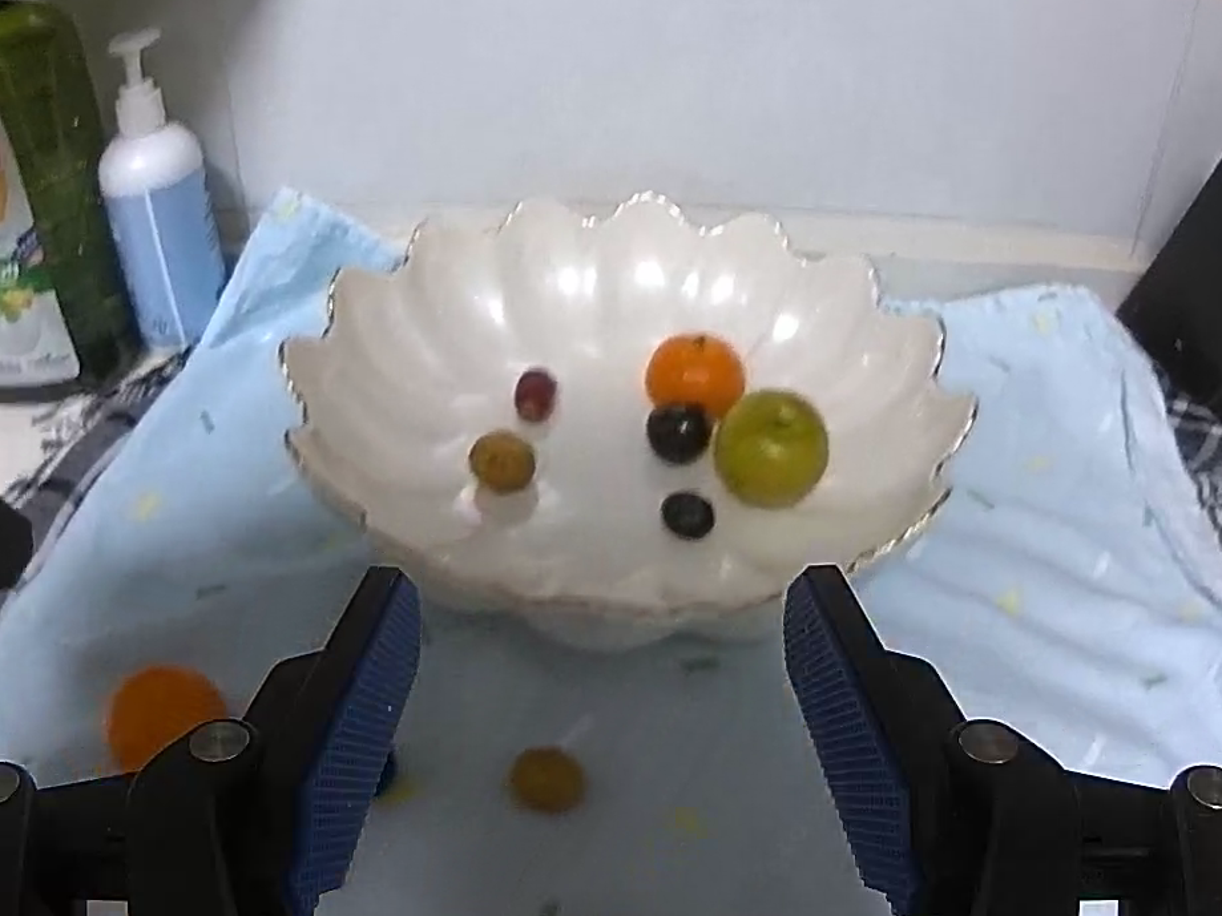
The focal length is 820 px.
Q1. Which way, right or left in the camera view, would the orange at (158, 702) need to slide to close the horizontal gap with the green fruit at (771, 439)?
A1. Right.

Q2. Which side of the green fruit at (771, 439), right or left, should a spoon go if it must sit between the green fruit at (771, 439) and the orange at (158, 702) in the picture?
A2. Left.

Q3. Suppose a camera move to centre the scalloped white bowl at (424, 348) is too small. Which side of centre will the scalloped white bowl at (424, 348) still be on, right or left?
A3. Left.

